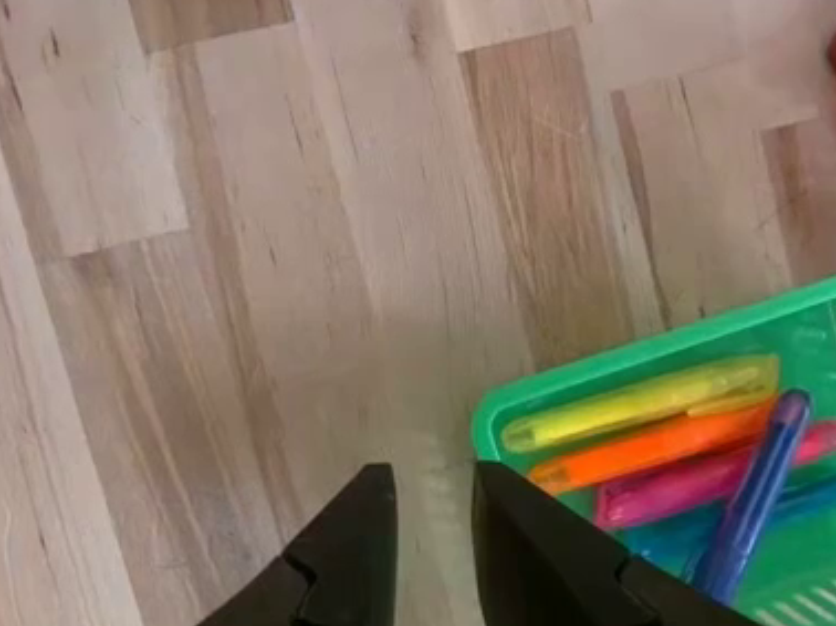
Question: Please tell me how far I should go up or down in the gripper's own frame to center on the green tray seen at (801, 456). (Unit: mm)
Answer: down by 48

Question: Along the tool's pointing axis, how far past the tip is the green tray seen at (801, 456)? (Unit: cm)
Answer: 10.2

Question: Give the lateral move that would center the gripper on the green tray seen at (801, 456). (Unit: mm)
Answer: right by 122

